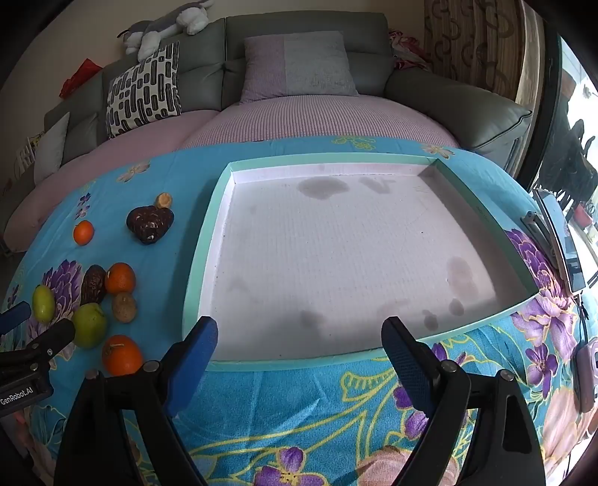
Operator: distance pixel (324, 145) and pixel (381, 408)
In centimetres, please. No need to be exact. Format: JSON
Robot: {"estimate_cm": 37}
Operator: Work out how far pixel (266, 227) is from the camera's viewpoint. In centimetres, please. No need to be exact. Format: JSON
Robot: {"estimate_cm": 22}
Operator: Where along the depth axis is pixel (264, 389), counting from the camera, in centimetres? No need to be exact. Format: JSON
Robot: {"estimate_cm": 13}
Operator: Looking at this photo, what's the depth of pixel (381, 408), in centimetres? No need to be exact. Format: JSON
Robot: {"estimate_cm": 11}
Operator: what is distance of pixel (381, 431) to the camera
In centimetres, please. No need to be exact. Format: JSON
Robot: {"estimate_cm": 10}
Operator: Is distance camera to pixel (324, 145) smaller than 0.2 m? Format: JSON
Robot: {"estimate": false}
